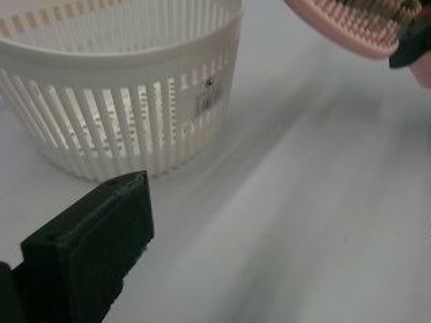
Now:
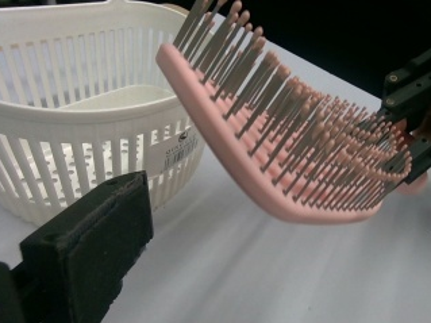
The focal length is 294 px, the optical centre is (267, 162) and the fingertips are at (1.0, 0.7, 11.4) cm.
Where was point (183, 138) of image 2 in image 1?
[209, 84]
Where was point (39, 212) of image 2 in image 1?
[88, 165]
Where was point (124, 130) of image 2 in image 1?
[157, 73]
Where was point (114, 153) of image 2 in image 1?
[149, 98]
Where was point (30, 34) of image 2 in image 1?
out of view
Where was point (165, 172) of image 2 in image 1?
[196, 120]
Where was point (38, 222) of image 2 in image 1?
[89, 177]
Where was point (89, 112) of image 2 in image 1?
[123, 55]
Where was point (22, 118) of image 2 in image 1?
[65, 65]
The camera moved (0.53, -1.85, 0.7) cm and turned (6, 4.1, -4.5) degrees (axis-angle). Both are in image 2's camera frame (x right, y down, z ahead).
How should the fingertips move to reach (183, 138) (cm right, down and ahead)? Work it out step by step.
Match in image 1: (209, 84)
Lens distortion: small
Corrected for the turn = (209, 84) rotated by (-6, -4.1, 4.5) degrees = (193, 110)
Disparity in y = 110 − 138 = -28 px
Pixels from centre = 110 − 162 = -52 px
Depth = (focal length × move down − pixels from centre × move ahead) / disparity = (294 × (-1.85) − (-52) × 0.7) / (-28) = (-543.9 − (-36.4)) / (-28) = -507.5 / (-28) = 18.1 cm
Right of the camera = (x − centre x) × depth / focal length = (183 − 267) × 18.1 / 294 = -5.2 cm
Down from the camera = (y − centre y) × depth / focal length = (138 − 162) × 18.1 / 294 = -1.5 cm
From the fingertips = (right, down, depth) − fingertips = (-5.2, -1.5, 18.1) − (1.0, 0.7, 11.4) = (-6.2, -2.2, 6.7) cm
Between the fingers? no
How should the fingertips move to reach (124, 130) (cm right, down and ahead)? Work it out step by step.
Match in image 1: (157, 73)
Lens distortion: small
Corrected for the turn = (157, 73) rotated by (-6, -4.1, 4.5) degrees = (142, 95)
Disparity in y = 95 − 130 = -35 px
Pixels from centre = 95 − 162 = -67 px
Depth = (focal length × move down − pixels from centre × move ahead) / disparity = (294 × (-1.85) − (-67) × 0.7) / (-35) = (-543.9 − (-46.9)) / (-35) = -497 / (-35) = 14.2 cm
Right of the camera = (x − centre x) × depth / focal length = (124 − 267) × 14.2 / 294 = -6.9 cm
Down from the camera = (y − centre y) × depth / focal length = (130 − 162) × 14.2 / 294 = -1.5 cm
From the fingertips = (right, down, depth) − fingertips = (-6.9, -1.5, 14.2) − (1.0, 0.7, 11.4) = (-7.9, -2.2, 2.8) cm
Between the fingers? no
